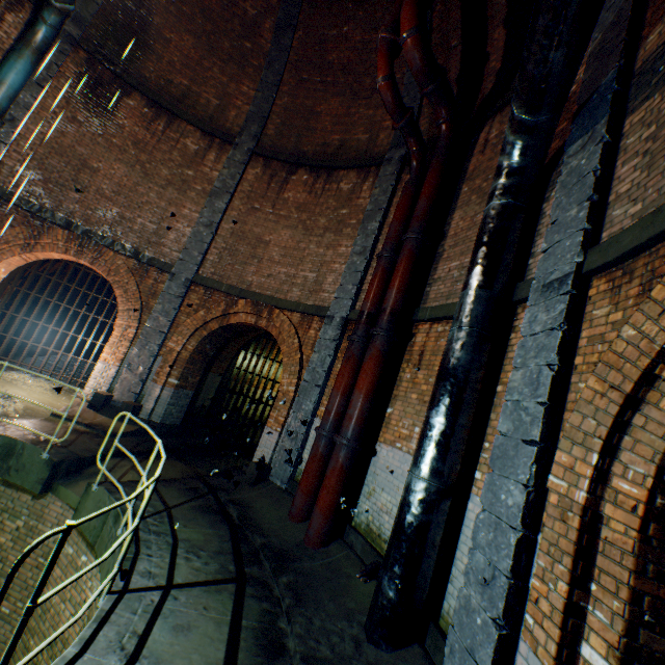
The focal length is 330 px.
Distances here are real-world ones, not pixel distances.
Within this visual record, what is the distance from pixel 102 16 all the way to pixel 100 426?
1188cm

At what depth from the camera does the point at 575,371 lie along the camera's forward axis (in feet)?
10.4

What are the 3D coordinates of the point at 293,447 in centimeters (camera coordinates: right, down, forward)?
(-90, 266, 771)

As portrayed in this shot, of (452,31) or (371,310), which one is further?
(452,31)

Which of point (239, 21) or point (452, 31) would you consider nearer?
point (452, 31)

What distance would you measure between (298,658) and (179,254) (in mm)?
10363

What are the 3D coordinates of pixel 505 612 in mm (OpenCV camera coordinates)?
(1439, 2329, 2766)

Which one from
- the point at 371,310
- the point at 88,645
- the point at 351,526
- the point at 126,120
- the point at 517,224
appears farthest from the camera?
the point at 126,120

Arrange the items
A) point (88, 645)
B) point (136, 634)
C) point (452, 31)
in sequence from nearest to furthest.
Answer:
1. point (88, 645)
2. point (136, 634)
3. point (452, 31)

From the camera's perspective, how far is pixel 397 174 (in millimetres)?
9133

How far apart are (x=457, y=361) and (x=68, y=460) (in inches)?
288

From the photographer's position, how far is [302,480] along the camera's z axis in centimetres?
655

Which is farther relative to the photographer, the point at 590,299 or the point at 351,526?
the point at 351,526

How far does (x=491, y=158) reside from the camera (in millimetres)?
6770

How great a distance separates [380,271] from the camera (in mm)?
7422

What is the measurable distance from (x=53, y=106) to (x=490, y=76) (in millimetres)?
11722

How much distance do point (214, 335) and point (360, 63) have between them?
396 inches

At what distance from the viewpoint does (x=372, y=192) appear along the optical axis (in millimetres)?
9469

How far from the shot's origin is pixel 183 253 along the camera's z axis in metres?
10.5

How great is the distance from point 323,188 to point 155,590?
10.5m

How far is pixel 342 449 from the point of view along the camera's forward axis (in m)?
5.95

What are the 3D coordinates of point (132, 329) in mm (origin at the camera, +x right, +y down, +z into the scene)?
(-5983, -78, 9945)

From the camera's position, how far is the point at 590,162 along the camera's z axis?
3.81 m
